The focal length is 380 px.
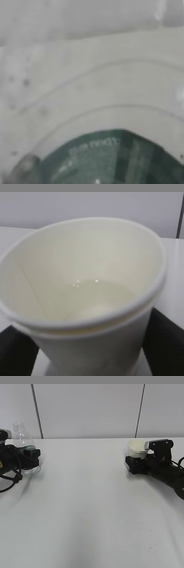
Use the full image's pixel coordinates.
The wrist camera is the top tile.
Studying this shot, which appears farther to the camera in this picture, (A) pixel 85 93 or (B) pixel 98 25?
(B) pixel 98 25

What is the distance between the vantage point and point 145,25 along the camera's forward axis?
34.0 cm

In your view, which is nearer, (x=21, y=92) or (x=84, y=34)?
(x=21, y=92)

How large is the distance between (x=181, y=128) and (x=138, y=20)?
5.08 inches

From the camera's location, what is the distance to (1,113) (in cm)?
23.4

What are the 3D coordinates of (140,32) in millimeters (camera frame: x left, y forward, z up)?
(-42, 331, 52)

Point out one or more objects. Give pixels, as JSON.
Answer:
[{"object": "green label", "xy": [118, 168]}]

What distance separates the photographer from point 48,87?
0.258 meters

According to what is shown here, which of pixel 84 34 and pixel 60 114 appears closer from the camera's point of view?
pixel 60 114

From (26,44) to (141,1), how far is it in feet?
0.351

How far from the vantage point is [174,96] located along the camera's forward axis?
266mm

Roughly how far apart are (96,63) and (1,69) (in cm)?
6.9

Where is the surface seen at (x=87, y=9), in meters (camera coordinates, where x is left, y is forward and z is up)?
(0.003, 0.307, 0.067)

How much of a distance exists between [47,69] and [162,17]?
13.2 centimetres

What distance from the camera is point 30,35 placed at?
301 mm

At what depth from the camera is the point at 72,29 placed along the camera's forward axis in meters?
0.311

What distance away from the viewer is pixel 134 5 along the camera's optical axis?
0.324 metres

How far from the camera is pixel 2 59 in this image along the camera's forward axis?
27.5 centimetres
